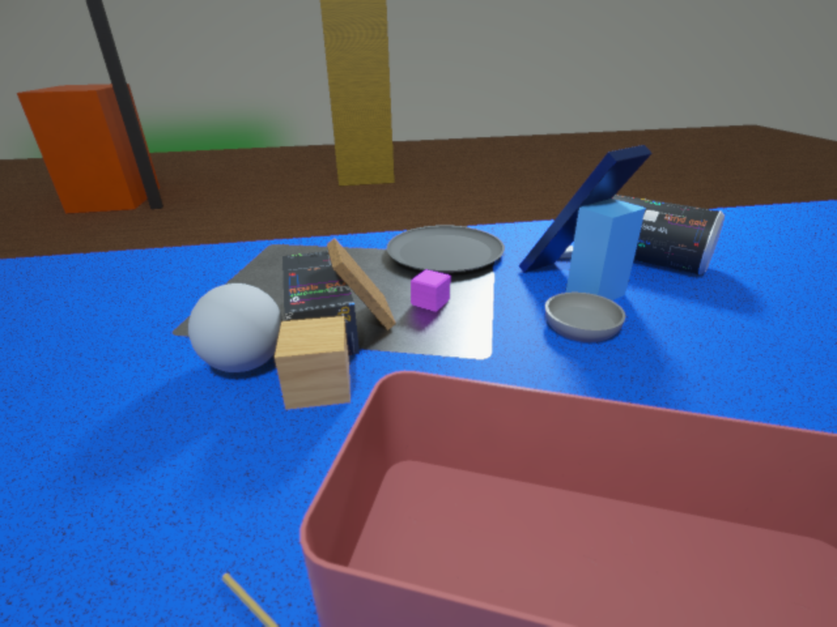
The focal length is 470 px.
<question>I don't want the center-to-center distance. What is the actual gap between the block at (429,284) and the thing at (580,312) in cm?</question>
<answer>9.0</answer>
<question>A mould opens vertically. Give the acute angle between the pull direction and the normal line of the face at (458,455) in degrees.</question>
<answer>90</answer>
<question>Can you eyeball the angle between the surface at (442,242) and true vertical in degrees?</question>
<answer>90</answer>
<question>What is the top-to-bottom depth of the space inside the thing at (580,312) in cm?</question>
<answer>1.2</answer>
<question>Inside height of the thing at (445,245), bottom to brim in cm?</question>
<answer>0.8</answer>
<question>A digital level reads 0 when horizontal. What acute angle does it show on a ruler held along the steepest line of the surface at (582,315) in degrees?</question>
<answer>0</answer>
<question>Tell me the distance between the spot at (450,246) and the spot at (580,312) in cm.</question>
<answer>19.7</answer>
